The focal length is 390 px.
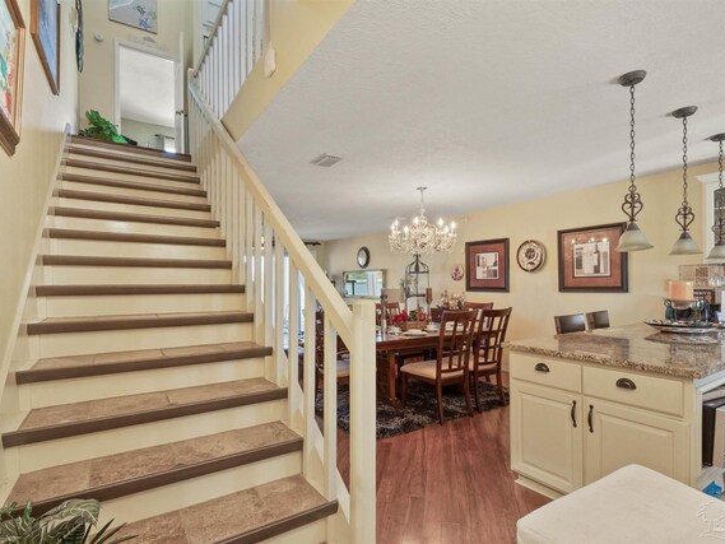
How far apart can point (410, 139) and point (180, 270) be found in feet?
5.80

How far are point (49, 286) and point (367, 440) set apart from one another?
1814 mm

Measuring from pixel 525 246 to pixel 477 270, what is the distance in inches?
31.5

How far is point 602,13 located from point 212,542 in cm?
230

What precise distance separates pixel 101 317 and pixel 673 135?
377 cm

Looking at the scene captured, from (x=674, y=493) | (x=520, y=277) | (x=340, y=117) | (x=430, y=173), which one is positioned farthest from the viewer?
(x=520, y=277)

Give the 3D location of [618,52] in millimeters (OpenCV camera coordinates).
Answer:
(1116, -957, 1685)

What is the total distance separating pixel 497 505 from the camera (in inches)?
81.8

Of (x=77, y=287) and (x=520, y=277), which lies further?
(x=520, y=277)

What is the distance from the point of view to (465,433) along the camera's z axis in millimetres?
3013

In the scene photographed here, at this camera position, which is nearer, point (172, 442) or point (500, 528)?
point (172, 442)

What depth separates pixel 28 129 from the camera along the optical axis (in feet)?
5.74

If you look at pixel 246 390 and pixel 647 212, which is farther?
pixel 647 212

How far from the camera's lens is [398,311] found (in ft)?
15.8

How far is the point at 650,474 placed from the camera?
1295 mm

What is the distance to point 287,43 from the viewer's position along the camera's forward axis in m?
1.92

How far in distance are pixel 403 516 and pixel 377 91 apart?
219 cm

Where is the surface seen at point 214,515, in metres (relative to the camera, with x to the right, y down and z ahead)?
(-0.53, 0.87, 1.37)

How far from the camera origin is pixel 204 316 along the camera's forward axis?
212 cm

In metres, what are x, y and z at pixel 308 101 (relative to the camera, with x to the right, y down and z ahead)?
(-0.29, -0.93, 2.10)

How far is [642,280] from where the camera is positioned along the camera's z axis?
12.1 feet

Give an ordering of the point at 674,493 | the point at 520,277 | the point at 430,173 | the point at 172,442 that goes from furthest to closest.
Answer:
the point at 520,277 > the point at 430,173 > the point at 172,442 > the point at 674,493

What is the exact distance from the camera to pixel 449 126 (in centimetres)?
245
